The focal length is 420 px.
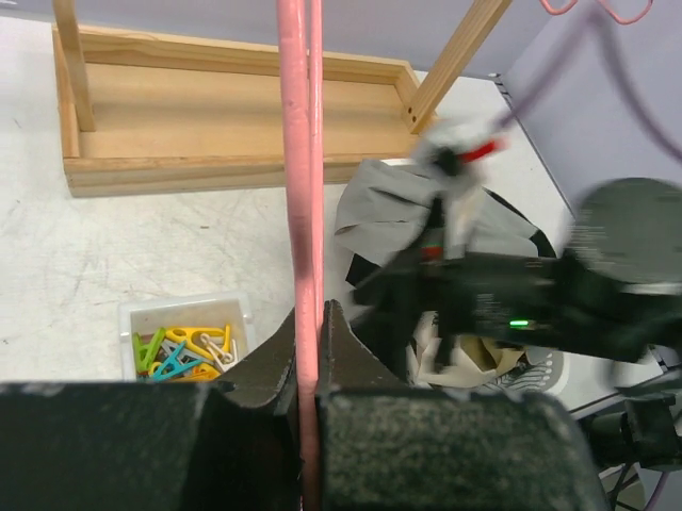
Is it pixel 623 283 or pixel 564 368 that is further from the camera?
pixel 564 368

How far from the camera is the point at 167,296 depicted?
18.63 inches

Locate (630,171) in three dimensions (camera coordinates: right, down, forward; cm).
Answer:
(55.9, -16.9, 79.4)

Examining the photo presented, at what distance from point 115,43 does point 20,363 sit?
43.0cm

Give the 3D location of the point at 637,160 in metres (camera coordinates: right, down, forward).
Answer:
(0.563, -0.189, 0.780)

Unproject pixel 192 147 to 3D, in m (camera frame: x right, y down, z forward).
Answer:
(-0.201, -0.155, 0.574)

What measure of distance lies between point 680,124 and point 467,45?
0.421 m

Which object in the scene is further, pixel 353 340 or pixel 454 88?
pixel 454 88

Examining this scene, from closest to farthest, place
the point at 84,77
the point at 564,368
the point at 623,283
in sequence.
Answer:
the point at 623,283
the point at 84,77
the point at 564,368

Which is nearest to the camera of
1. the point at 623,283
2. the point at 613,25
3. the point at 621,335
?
the point at 623,283

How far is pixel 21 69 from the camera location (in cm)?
54.1

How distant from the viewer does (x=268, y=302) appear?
51.4cm

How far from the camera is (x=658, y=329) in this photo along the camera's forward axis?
0.675 feet

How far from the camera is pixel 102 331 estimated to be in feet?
1.418

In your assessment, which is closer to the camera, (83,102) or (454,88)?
(83,102)

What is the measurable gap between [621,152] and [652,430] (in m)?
0.548

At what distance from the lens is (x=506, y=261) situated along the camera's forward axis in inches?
9.96

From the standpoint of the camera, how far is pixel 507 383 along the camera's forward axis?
1.646 feet

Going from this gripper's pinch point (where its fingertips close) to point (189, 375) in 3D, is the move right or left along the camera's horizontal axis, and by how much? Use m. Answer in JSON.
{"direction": "left", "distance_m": 0.142}

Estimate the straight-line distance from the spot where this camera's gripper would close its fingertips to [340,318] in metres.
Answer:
0.029

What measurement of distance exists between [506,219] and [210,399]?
0.529m

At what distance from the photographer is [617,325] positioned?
0.206 m

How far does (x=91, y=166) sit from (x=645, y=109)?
2.977 feet

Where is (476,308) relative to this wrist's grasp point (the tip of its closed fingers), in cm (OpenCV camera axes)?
(8.6, 1.1, 9.5)

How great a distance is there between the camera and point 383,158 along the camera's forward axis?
0.626 metres

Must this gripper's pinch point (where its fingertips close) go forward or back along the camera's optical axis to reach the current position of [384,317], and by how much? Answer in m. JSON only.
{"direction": "forward", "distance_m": 0.098}

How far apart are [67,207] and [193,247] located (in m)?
0.147
